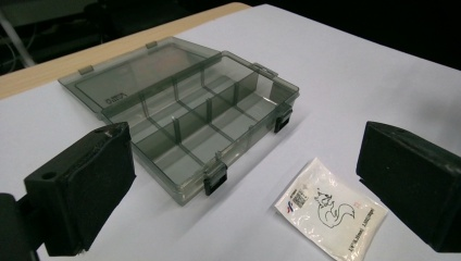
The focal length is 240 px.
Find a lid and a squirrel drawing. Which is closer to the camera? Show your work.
Lid: pixel (102, 84), depth ≈ 32.7 cm
Squirrel drawing: pixel (332, 214), depth ≈ 22.3 cm
Comparison: 22.3 < 32.7
Answer: squirrel drawing
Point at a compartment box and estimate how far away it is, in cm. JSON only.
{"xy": [192, 76], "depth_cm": 32.7}
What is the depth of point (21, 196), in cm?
21.8
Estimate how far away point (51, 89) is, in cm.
32.4
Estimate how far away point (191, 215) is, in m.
0.22
